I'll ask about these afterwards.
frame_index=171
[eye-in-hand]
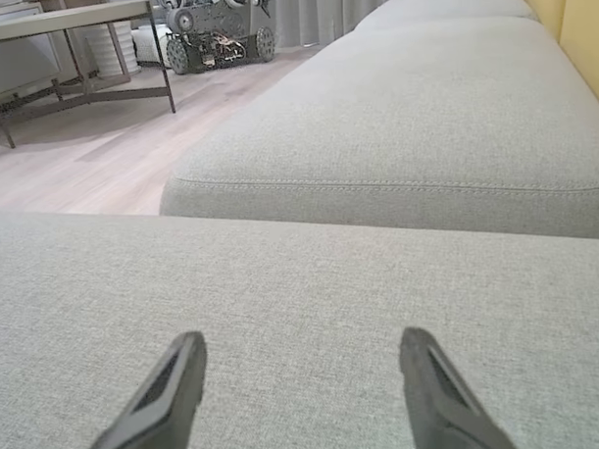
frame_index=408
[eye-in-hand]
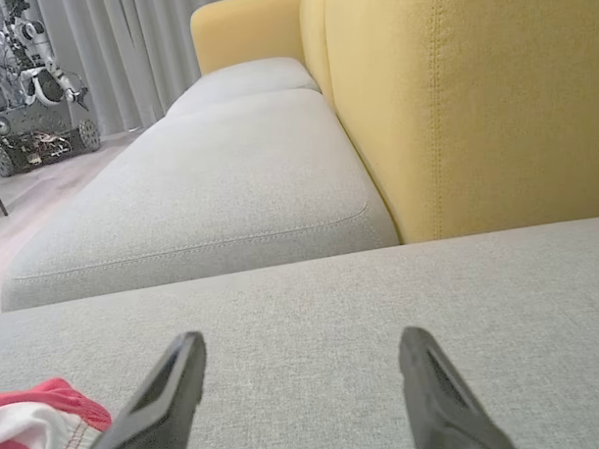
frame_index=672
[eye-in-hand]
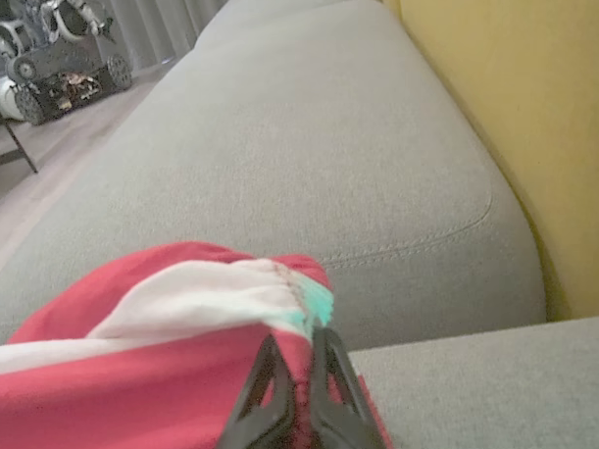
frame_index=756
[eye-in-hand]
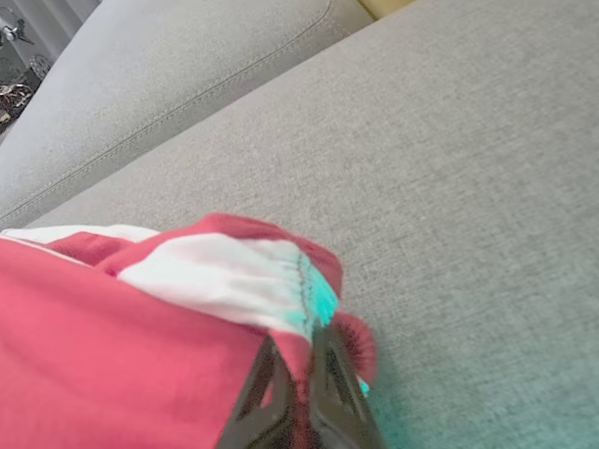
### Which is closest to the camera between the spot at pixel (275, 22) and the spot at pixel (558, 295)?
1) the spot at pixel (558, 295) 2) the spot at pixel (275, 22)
1

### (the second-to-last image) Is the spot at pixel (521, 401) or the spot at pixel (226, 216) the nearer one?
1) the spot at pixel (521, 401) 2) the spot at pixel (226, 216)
1

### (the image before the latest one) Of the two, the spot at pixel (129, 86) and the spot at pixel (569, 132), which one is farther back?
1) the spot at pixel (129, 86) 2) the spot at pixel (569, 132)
1

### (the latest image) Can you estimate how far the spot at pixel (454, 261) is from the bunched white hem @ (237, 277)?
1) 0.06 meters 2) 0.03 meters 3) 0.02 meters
1

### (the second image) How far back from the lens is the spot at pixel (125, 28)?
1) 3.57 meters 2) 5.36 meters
1

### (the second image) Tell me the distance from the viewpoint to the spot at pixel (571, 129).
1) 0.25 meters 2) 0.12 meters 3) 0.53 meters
3

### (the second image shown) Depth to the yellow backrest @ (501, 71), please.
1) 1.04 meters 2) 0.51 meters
2

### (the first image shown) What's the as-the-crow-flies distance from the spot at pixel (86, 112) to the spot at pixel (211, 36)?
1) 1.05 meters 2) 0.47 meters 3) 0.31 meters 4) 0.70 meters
1

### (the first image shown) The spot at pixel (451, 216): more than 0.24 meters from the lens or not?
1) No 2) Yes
2

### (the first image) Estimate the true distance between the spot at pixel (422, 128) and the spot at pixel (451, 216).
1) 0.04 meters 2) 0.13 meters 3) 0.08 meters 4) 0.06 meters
2

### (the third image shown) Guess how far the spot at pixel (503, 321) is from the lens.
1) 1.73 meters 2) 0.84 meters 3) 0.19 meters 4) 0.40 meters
4

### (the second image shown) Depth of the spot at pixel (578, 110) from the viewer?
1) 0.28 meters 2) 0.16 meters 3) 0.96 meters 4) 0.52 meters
4

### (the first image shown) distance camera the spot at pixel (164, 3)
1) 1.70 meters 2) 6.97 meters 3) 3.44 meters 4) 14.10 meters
3

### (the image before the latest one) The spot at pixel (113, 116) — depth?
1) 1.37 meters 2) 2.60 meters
2

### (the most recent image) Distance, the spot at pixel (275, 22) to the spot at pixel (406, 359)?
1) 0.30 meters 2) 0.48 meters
2

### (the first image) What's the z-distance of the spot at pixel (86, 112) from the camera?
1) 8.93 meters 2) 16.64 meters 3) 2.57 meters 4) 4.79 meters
3

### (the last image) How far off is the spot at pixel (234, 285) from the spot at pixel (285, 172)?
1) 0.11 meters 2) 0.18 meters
1

